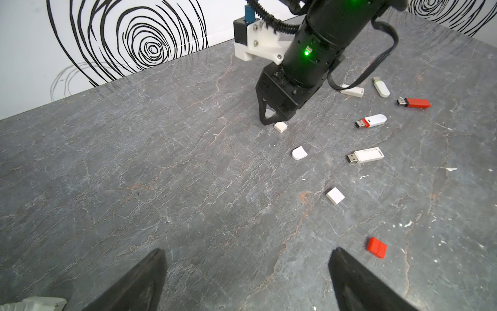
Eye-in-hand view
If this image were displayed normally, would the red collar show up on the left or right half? right
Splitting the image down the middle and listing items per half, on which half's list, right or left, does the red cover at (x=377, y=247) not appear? left
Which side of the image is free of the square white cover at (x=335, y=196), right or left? left
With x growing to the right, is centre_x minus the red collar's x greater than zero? no
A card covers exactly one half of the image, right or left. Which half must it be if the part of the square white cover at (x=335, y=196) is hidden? right
